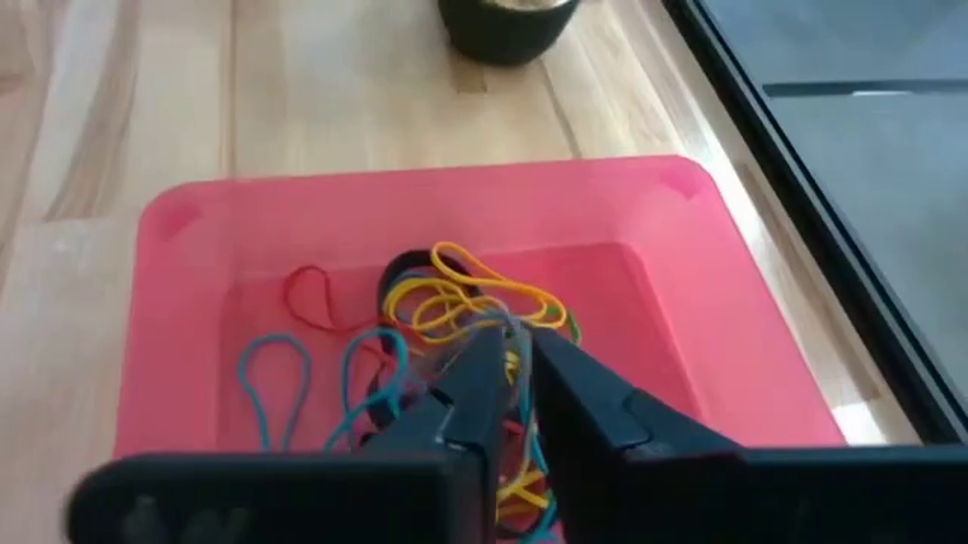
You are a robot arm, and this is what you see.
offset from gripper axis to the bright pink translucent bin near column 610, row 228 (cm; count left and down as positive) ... (-6, 2)
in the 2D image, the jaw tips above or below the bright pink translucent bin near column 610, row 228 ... below
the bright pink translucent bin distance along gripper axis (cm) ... 18
